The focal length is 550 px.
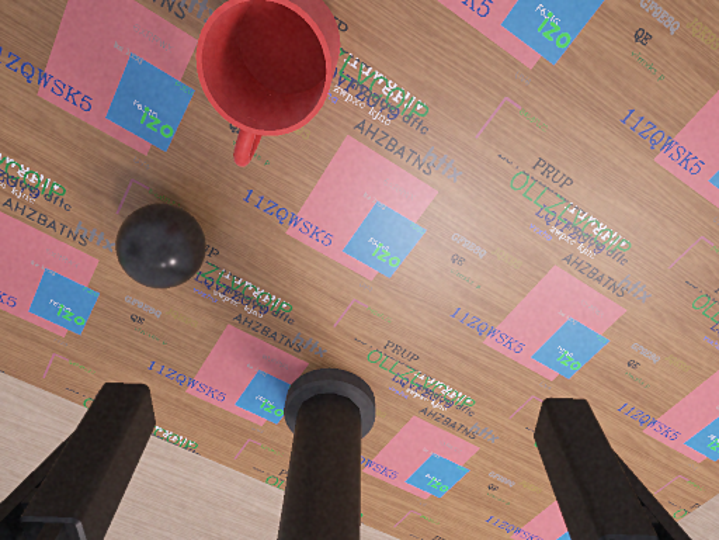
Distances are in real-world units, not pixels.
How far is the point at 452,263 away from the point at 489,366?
121 millimetres

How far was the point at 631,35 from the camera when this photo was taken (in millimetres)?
379

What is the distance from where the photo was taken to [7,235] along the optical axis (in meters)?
0.46

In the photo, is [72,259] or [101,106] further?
[72,259]

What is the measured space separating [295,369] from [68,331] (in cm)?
21.5

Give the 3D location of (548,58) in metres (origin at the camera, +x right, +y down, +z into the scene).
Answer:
(0.133, -0.149, 0.387)

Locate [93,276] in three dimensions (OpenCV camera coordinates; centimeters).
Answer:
(-23.4, 0.6, 48.2)

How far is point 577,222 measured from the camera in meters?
0.45

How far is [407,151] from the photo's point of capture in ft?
1.39

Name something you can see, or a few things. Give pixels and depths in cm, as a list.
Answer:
- ball (160, 246): 39.7 cm
- mug (267, 66): 38.9 cm

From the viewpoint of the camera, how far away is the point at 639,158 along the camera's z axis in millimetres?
422

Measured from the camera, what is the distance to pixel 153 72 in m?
0.40

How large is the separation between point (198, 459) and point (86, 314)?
1081 millimetres

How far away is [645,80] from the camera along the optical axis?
0.39 meters

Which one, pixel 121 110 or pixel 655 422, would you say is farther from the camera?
pixel 655 422

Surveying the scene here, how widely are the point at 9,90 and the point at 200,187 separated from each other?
150mm

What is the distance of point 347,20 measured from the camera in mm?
377

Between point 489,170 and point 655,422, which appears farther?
point 655,422
